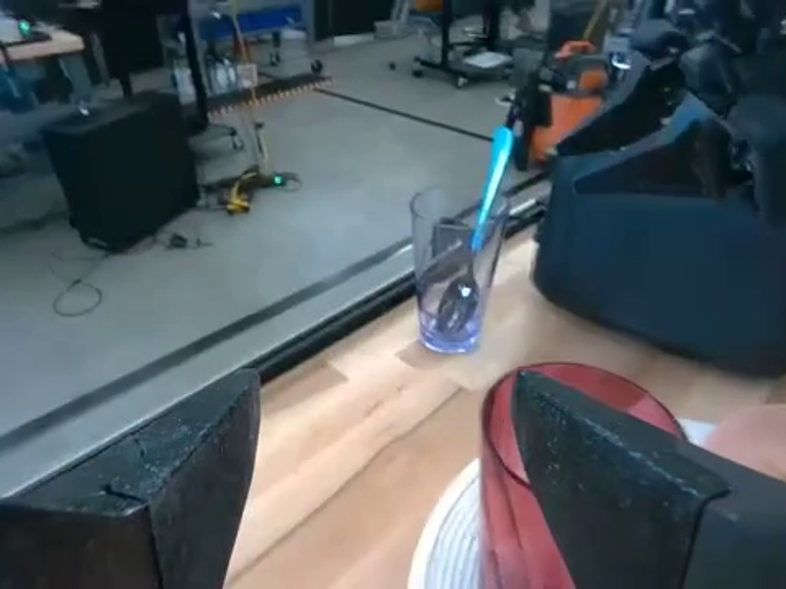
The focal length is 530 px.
The horizontal and vertical correction to target the large round white plate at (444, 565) is 6 cm to the right and 23 cm down.
The large round white plate has a depth from the camera of 35 cm.
To center on the spoon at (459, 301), the arm must translate right.
Looking down the gripper's axis, the fingertips are behind the spoon by 36 cm.
